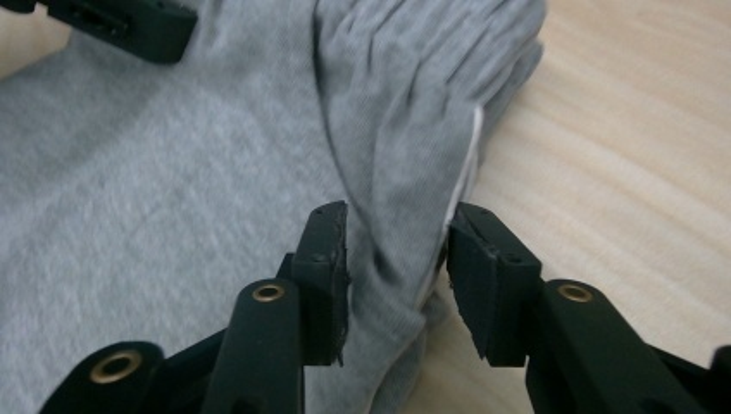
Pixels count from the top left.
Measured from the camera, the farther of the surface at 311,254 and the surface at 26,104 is the surface at 26,104.
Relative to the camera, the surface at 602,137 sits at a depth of 0.133 m.
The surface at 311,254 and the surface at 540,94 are 0.118 m apart.
